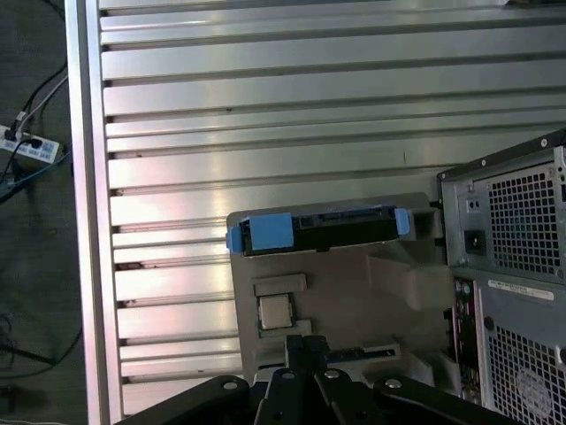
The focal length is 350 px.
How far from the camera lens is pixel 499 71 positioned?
0.393 metres

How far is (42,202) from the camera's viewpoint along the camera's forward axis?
1195mm

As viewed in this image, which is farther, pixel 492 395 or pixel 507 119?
pixel 507 119

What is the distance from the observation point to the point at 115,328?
369 millimetres

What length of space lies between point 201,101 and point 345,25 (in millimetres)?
182

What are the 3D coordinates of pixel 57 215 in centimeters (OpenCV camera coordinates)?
(-77.0, -0.3, 119.6)

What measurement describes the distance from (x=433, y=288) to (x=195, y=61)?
12.99 inches

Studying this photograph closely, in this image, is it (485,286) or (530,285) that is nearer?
(530,285)

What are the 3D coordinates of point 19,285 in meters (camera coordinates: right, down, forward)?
(-0.890, 0.234, 1.178)

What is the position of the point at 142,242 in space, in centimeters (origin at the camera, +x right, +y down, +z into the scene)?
(-14.8, 2.7, 37.5)

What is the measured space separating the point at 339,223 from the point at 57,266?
126.6 cm

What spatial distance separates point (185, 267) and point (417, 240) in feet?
0.822

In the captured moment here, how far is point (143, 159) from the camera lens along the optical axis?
378mm

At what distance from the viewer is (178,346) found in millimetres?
371

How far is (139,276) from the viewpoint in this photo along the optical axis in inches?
14.66

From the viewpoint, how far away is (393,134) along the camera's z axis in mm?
388

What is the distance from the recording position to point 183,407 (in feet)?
0.317

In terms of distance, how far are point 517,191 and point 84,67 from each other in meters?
0.442

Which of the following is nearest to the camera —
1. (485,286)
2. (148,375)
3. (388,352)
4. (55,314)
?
(485,286)

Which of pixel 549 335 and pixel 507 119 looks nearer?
pixel 549 335

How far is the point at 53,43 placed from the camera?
1.231 meters

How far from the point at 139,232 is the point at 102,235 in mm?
39

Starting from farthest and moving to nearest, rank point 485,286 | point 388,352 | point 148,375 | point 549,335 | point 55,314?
point 55,314, point 148,375, point 388,352, point 485,286, point 549,335
